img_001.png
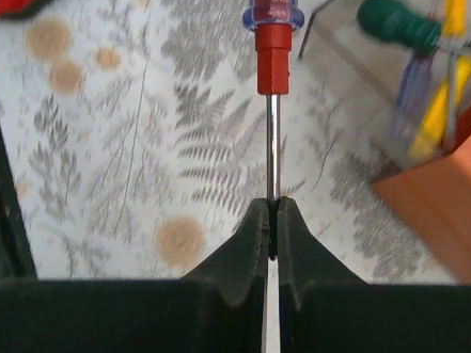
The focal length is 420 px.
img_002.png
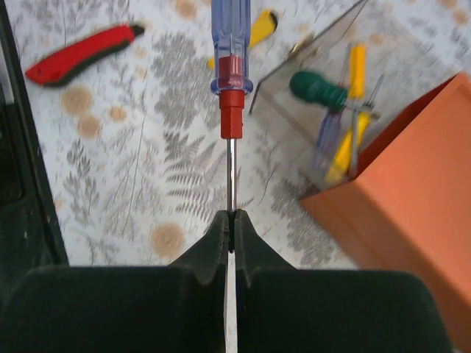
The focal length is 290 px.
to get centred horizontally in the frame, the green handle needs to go left.
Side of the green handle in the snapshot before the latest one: right.
